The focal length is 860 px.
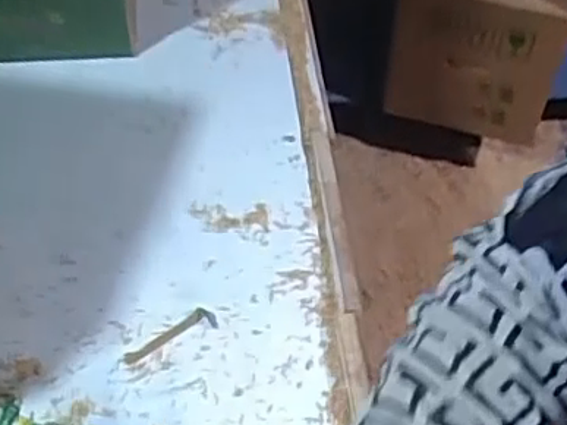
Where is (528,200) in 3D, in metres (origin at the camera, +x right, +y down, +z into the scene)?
(0.109, -0.005, 0.382)

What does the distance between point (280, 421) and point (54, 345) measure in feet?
0.68

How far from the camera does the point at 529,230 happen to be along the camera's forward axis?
37.2 centimetres

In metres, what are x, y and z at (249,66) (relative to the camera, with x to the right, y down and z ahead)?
(-0.039, -0.167, 1.020)

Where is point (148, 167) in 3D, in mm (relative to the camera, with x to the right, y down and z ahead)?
(-135, -43, 865)

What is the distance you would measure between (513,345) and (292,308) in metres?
0.41

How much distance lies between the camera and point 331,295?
30.30 inches

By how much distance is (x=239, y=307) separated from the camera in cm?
75.2

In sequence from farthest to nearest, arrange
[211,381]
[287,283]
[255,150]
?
[255,150] → [287,283] → [211,381]

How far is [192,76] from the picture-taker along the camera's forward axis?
0.99m

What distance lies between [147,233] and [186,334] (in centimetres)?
12.1

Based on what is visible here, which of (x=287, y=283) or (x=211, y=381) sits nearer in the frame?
(x=211, y=381)

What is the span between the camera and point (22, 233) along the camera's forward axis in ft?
2.65

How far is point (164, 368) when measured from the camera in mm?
706

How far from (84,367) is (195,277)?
13.1cm

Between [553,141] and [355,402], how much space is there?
77.06 inches

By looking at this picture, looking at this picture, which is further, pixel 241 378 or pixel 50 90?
pixel 50 90

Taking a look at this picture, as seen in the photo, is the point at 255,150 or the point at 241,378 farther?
the point at 255,150

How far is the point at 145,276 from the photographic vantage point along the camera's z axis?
772 mm

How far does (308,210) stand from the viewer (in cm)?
84.9

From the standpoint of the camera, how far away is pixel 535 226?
372 mm

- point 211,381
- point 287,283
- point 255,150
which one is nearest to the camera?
point 211,381

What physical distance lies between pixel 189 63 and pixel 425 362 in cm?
70.5
